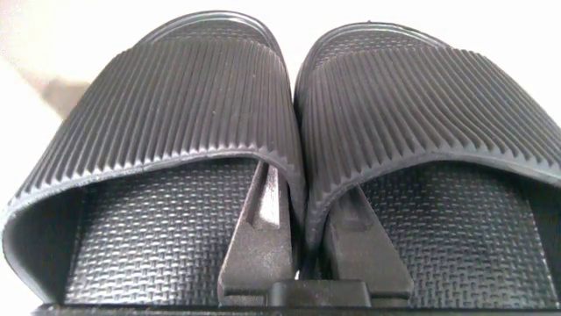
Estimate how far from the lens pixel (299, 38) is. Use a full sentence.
The camera is separated from pixel (299, 38) by 23.6 cm.
